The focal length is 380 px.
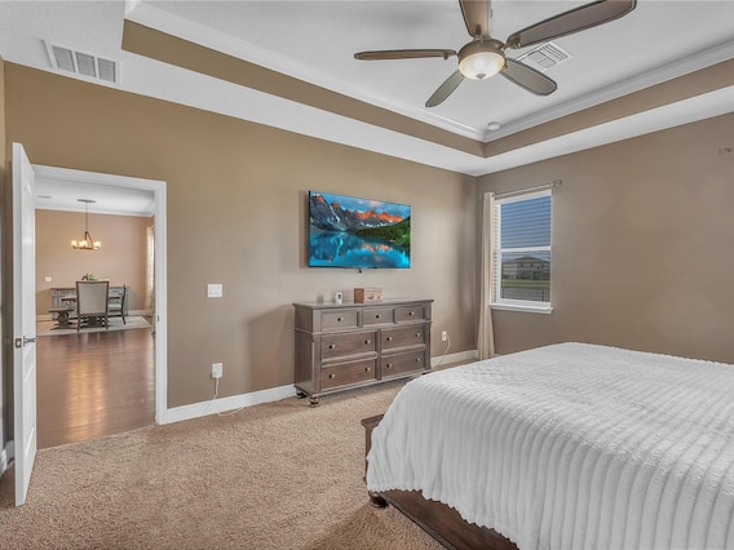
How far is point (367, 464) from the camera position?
201 cm

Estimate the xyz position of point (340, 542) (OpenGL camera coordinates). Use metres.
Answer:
(-0.12, -1.24, -1.79)

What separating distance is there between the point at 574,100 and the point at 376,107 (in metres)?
1.91

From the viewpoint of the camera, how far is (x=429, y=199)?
499 cm

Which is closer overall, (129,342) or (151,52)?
(151,52)

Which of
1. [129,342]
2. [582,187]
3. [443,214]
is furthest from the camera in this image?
[129,342]

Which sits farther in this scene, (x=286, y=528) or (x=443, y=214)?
(x=443, y=214)

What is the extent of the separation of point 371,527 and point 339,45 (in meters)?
3.09

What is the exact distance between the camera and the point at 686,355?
3.43m

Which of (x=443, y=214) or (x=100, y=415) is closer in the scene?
(x=100, y=415)

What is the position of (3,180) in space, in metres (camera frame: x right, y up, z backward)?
(-2.36, 0.62, -2.62)

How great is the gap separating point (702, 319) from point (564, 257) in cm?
143

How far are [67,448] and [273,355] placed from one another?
5.26 ft

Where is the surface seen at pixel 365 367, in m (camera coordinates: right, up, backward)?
(-0.01, -0.92, -3.83)

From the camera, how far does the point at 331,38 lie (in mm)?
2753

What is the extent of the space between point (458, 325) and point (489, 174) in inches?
84.9

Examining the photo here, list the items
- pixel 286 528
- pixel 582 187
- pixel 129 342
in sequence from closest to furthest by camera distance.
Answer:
1. pixel 286 528
2. pixel 582 187
3. pixel 129 342

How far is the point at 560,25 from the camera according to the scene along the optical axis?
1942 millimetres

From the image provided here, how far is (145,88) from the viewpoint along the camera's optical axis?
304 centimetres

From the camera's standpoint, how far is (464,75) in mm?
2259

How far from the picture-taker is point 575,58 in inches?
115

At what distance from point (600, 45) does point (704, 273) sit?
2.20m

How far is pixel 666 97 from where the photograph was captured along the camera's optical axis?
3.06m
